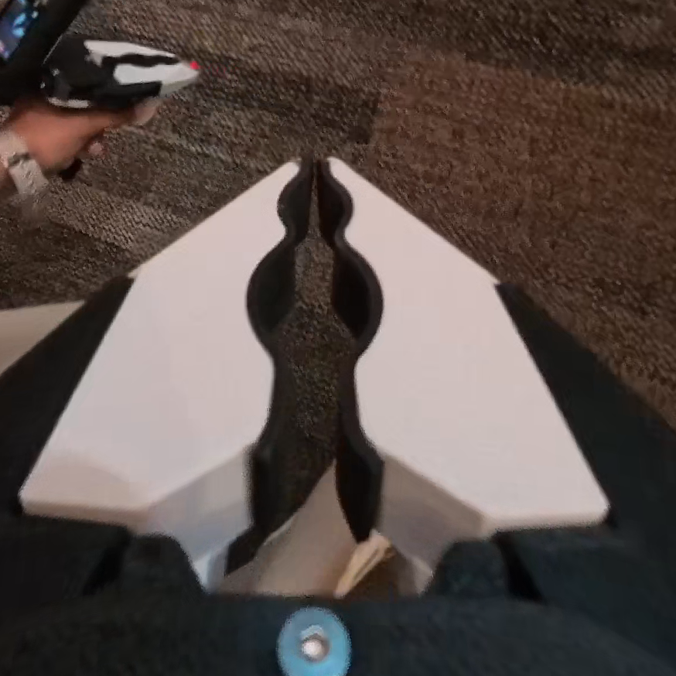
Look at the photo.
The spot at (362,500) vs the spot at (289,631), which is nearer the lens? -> The spot at (289,631)
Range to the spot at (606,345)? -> 25 in
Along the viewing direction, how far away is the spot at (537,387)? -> 3 in
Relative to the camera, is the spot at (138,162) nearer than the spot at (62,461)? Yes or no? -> No
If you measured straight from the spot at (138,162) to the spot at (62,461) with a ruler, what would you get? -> 29 in
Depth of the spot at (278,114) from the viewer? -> 26 in
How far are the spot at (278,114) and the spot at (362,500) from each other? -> 26 in
